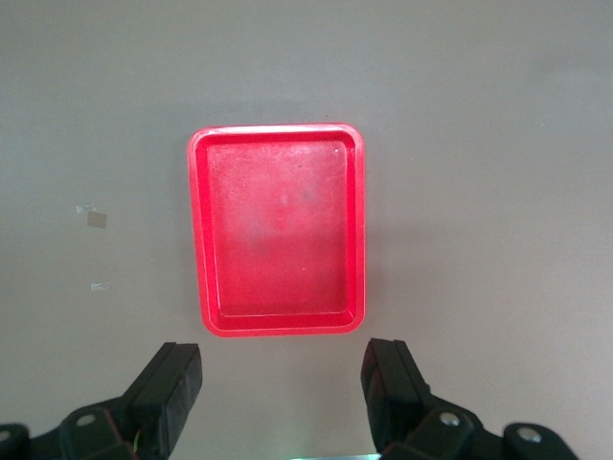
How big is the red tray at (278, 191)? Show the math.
True span ≈ 33.0 cm
Edges: (274, 126), (282, 334)
Apparent span = √((282 − 274)² + (334 − 126)²) = 208 px
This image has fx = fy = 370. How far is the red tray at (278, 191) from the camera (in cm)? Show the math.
Distance = focal length × true span ÷ apparent span = 370 × 33.0 ÷ 208 = 58.7 cm
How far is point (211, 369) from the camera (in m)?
0.65
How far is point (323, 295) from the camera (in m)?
0.62
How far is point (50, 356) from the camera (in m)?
0.64
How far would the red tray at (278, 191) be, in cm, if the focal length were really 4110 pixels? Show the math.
Distance = focal length × true span ÷ apparent span = 4110 × 33.0 ÷ 208 = 652.1 cm
